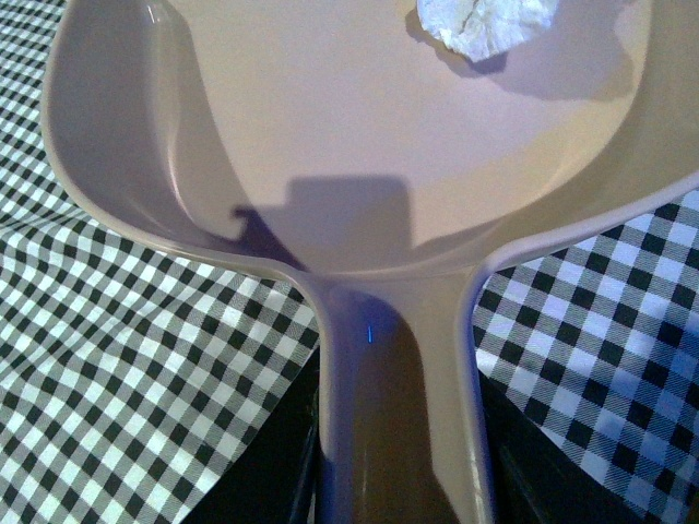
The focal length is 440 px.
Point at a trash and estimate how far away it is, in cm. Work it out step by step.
Location: (487, 22)
Edges: (426, 31), (542, 31)
Size in the image = 542 - 426 = 116 px
Real size ≈ 4.1 cm
Depth = focal length * real size / size in the image = 440 * 4.1 / 116 = 15.6 cm
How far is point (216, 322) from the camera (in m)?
0.264
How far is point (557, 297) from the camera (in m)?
0.224
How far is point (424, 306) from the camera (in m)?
0.088
